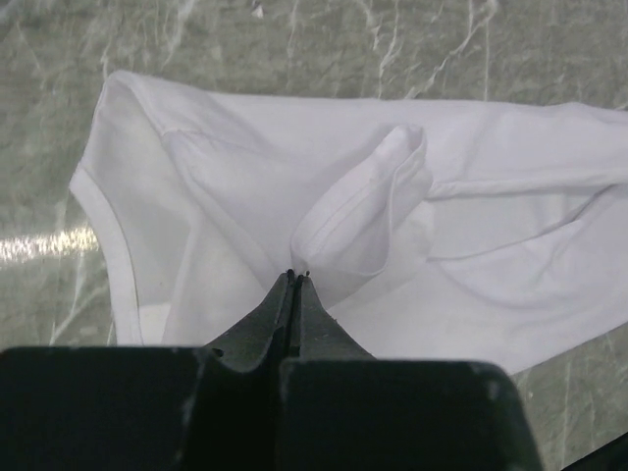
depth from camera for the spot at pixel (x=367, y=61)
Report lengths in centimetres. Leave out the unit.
30.4
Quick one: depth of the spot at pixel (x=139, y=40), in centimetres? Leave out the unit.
24.6
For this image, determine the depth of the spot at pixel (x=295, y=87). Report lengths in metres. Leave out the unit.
0.281
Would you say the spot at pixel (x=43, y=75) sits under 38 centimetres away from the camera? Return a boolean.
True
